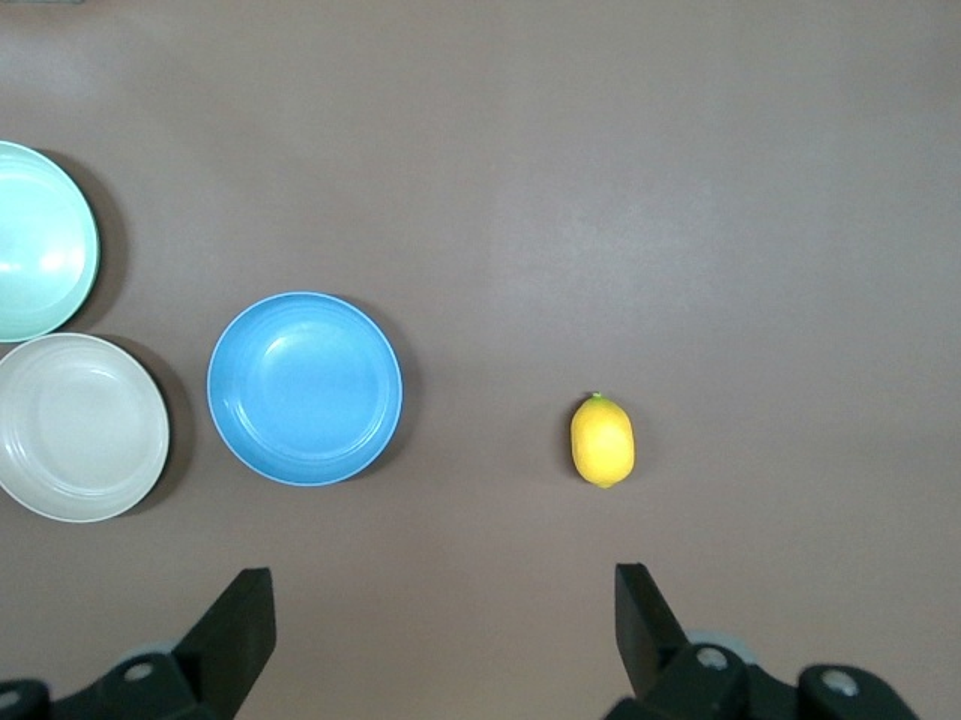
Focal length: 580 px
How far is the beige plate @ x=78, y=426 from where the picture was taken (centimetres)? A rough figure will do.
60 cm

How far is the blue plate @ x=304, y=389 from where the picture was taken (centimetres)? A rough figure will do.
60 cm

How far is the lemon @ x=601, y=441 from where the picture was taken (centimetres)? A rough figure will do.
54 cm

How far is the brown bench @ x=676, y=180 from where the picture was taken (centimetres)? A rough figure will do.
58 cm

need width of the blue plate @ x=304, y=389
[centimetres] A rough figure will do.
20 cm

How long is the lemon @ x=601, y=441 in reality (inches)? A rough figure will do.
4 in

